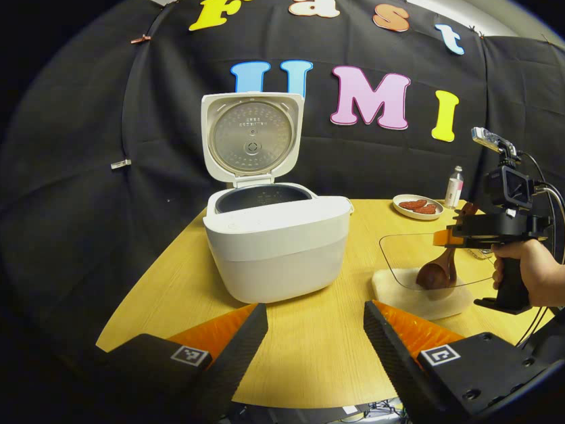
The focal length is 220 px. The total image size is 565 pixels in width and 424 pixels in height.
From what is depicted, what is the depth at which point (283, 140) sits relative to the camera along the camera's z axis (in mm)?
513

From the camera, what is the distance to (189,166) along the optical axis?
84.8cm

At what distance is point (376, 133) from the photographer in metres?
0.770

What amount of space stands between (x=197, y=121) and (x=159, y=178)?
32.7 centimetres

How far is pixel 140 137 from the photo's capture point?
0.752 metres

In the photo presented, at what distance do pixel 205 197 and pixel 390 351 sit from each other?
0.933 metres

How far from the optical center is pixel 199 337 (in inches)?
3.74

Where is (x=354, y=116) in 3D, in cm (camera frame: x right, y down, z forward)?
(27.6, -43.4, 74.9)

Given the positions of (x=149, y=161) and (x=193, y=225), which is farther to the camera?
(x=149, y=161)

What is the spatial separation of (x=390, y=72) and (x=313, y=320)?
102.3 cm

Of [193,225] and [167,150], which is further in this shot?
[167,150]

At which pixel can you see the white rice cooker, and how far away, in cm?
(277, 243), 28.7 cm

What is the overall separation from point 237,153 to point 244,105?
134 mm

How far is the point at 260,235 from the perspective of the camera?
0.276 metres

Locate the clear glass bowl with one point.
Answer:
[411, 247]

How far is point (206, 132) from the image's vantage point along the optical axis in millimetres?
442

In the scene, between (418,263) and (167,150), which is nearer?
(418,263)

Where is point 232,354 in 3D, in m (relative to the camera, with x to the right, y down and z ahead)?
(-0.028, 0.079, 0.082)

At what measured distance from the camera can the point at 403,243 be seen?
52.1 centimetres
